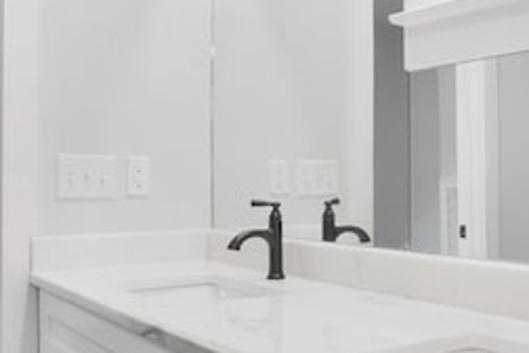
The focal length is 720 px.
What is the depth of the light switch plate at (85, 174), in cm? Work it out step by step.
Opposite edges: (56, 177), (120, 177)
Physical size ~ 18.3 cm
Apparent size = 120 - 56 = 64 px
Distance from the camera = focal length * physical size / apparent size = 720 * 18.3 / 64 = 205.9 cm
